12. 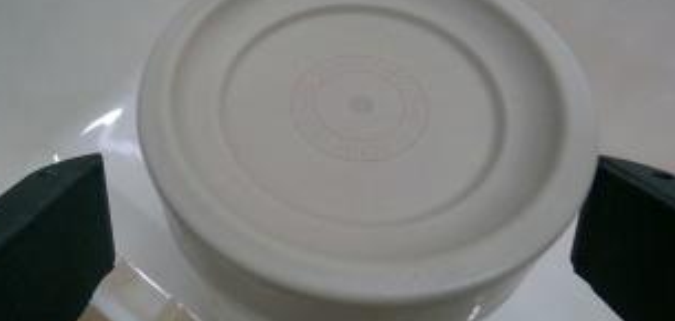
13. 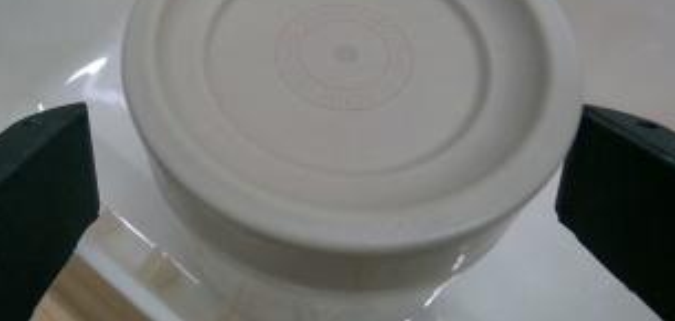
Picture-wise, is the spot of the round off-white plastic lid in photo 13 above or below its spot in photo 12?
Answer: above
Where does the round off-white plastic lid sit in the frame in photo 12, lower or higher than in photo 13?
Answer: lower
